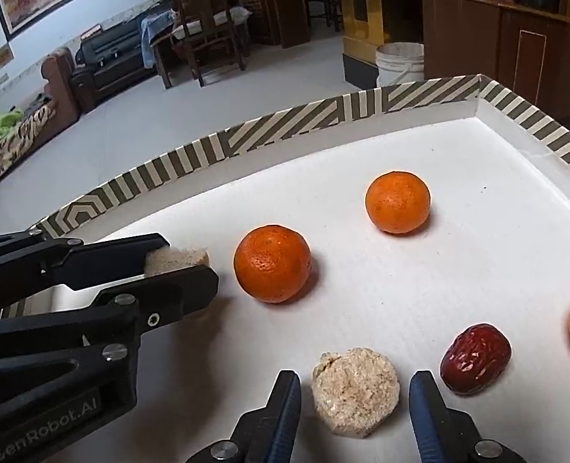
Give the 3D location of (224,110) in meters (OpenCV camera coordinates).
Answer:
(-0.432, -0.835, 2.348)

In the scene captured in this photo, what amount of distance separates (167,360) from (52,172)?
3291 millimetres

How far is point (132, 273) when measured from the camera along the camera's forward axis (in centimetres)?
15.8

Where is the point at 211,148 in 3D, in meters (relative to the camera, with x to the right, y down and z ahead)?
(-0.043, -0.049, 0.202)

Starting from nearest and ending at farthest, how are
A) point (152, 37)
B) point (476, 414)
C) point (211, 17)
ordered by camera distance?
point (476, 414)
point (211, 17)
point (152, 37)

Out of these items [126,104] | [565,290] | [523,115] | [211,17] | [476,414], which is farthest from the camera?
[126,104]

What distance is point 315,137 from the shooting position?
216 mm

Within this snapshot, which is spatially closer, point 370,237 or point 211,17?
point 370,237

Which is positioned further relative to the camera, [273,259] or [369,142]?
[369,142]

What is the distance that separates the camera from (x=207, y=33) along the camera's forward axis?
2642 mm

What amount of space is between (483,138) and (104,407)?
9.90 inches

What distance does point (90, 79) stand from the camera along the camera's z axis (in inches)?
137.15

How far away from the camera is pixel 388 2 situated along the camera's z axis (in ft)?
5.142

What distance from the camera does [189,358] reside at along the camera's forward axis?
5.74 inches

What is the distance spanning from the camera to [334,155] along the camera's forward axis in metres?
0.219

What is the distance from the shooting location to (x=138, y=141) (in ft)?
7.872

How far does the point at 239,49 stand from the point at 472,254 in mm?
3423

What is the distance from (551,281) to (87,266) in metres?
0.211

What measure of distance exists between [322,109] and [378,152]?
45 mm

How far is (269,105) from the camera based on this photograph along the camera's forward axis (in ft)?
7.268

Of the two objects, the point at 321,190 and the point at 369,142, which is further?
the point at 369,142

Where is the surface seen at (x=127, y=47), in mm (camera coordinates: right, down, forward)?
(-1995, -2298, 3691)

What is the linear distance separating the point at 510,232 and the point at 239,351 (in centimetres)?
14.4
